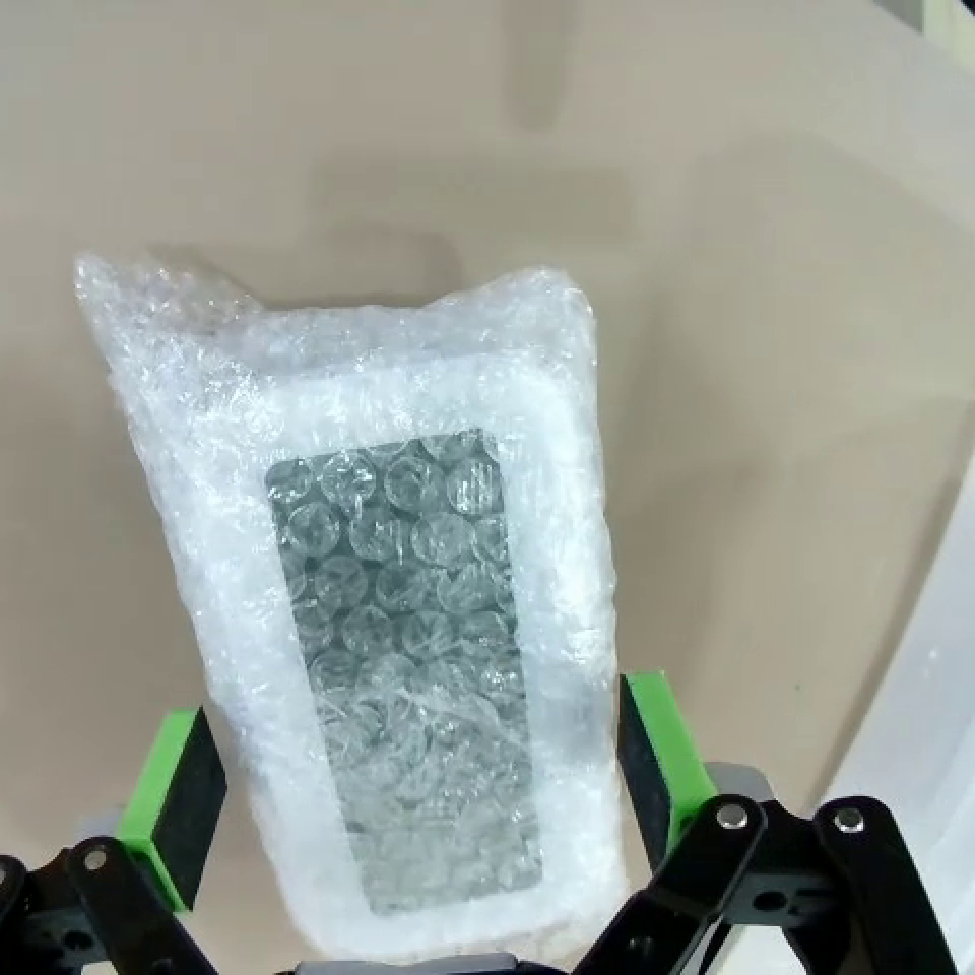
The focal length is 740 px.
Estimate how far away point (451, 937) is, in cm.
15.4
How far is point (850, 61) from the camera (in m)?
0.16
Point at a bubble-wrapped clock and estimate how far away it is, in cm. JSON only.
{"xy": [372, 476], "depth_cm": 12.2}
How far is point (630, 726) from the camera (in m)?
0.13
